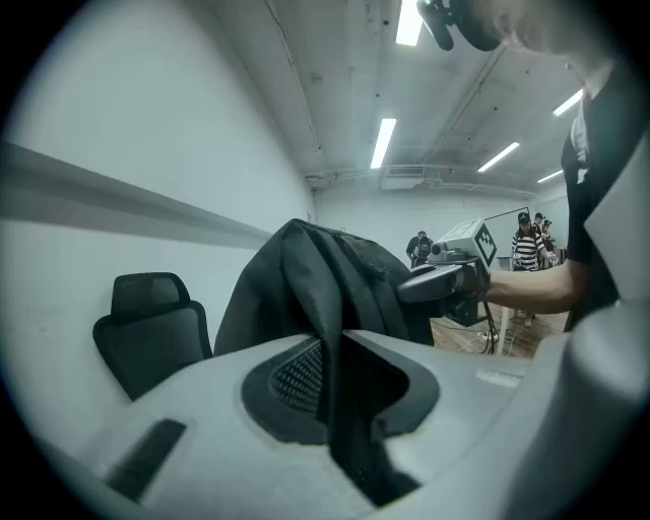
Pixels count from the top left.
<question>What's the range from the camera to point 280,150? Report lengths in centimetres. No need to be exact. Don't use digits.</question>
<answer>one hundred ninety-five centimetres</answer>
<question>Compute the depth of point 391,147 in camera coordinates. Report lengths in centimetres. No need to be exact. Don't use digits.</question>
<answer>two hundred sixty-nine centimetres</answer>
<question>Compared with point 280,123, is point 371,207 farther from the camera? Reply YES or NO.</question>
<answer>YES</answer>
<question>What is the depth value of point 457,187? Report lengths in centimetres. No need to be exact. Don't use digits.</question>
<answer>three hundred fifty-five centimetres</answer>
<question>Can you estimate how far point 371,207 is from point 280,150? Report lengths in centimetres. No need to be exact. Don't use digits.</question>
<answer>two hundred ninety-eight centimetres</answer>
